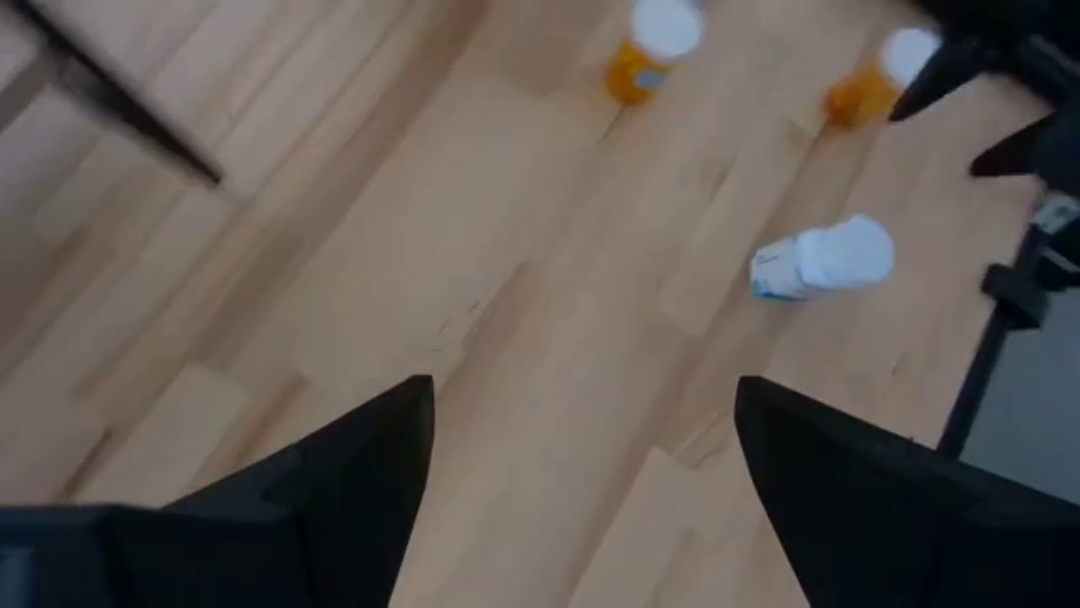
For someone looking through this camera's viewfinder, is the white bottle at (834, 259) on their left or right?
Options: left | right
Answer: right
If the photo were rotated 360 degrees, which side would the white bottle at (834, 259) end up on, left or right?
Options: right | left
Answer: right
